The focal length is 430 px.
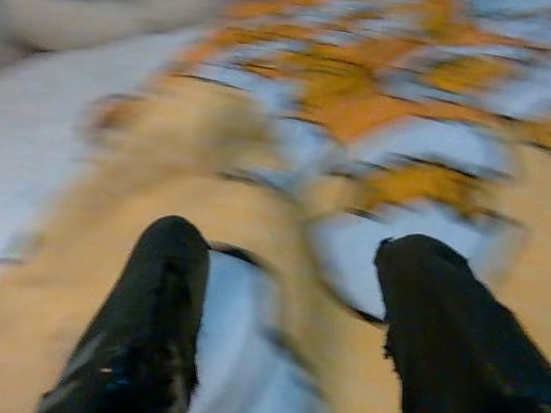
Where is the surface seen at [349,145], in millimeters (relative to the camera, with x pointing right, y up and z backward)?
(74, 61, -442)

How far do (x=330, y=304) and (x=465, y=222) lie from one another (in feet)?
0.397

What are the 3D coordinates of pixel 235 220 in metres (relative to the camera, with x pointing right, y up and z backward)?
(-0.026, -0.009, -0.272)

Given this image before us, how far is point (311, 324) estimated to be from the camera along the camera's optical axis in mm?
247

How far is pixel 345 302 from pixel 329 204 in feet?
0.355

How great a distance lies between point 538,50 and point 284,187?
0.443 meters

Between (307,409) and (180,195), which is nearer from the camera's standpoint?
(307,409)

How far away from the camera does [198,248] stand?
95 millimetres

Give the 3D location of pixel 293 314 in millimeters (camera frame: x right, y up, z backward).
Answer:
(9, -58, -230)

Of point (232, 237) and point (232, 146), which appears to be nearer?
point (232, 237)

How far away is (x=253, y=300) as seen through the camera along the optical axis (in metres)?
0.227

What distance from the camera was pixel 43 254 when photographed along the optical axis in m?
0.349

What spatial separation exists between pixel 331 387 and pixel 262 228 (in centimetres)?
9.8

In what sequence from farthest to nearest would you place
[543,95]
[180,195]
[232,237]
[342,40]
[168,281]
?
1. [342,40]
2. [543,95]
3. [180,195]
4. [232,237]
5. [168,281]

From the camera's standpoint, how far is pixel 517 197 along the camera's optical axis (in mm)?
330

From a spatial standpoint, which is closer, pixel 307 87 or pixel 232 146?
pixel 232 146

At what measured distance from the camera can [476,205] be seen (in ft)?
1.085

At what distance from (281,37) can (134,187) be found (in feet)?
2.168

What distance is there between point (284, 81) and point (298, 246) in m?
0.446

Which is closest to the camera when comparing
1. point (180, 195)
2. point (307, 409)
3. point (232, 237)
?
point (307, 409)

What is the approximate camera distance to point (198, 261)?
0.301ft

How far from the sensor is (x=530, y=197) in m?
0.327

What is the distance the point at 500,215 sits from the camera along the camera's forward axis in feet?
1.042
